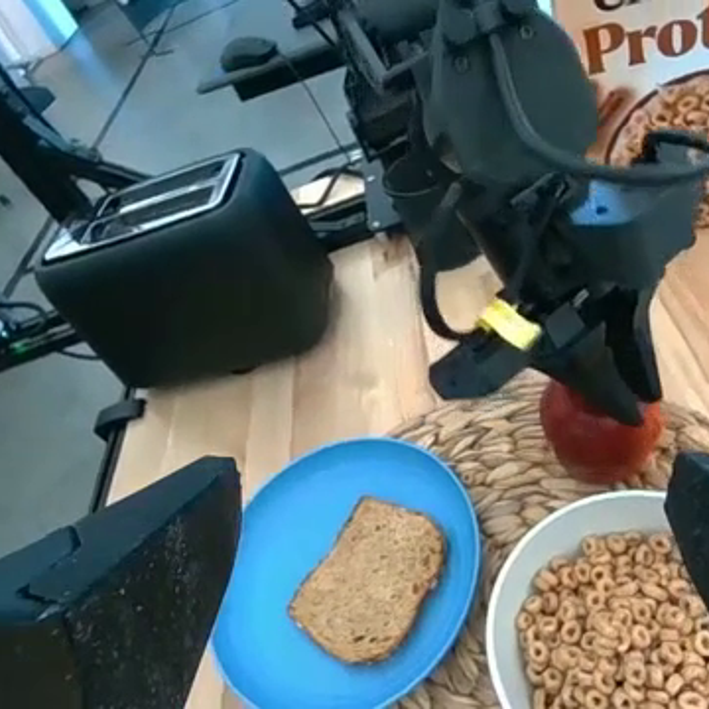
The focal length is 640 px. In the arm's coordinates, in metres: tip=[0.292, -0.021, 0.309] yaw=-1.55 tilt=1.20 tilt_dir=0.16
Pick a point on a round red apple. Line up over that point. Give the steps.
Round red apple: pixel (599, 436)
Going straight down, the gripper lands: below the image
Error right in the image ≈ 0.034 m
Error up in the image ≈ 0.182 m
Image right, in the arm's axes = (cos(yaw), sin(yaw)) = (cos(-1.55), sin(-1.55)) = (0.021, -1.000)
Image up, in the arm's axes = (-sin(yaw), cos(yaw)) = (1.000, 0.021)
Move = error right * image right + error up * image up = 0.034 * (0.021, -1.000) + 0.182 * (1.000, 0.021) = (0.183, -0.030) m
Target = tip + move = (0.292, -0.021) + (0.183, -0.030) = (0.475, -0.051) m
Distance to move = sqrt(0.183^2 + (-0.030)^2) = 0.185 m
Lined up before moving (within 0.02 m)? 0.185 >= 0.02, so no
